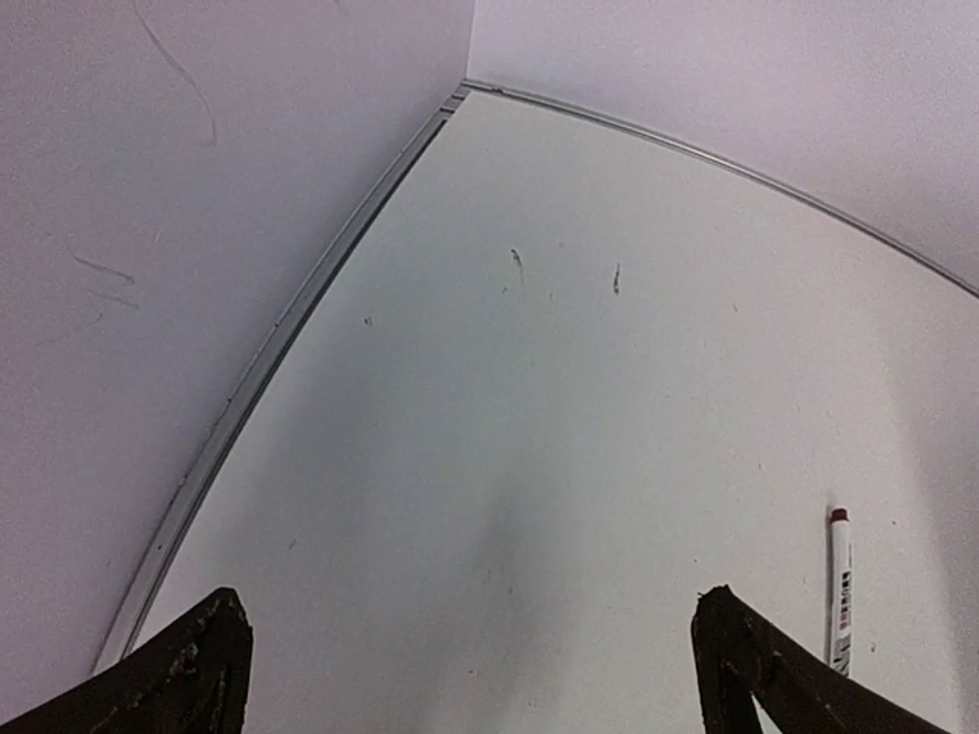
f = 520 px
**Is the target, the white marker, left or right of where the fingers are?**
Right, that's it.

**How far should the end effector advance along its axis to be level with the white marker (centimetres)? Round it.**
Something like 9 centimeters.

**Which way should the end effector shift to line up with the whiteboard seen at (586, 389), left or right?**
The whiteboard? right.

**Would moving the gripper 30 centimeters in its pointing direction leave it still before the whiteboard? Return a boolean.**
False

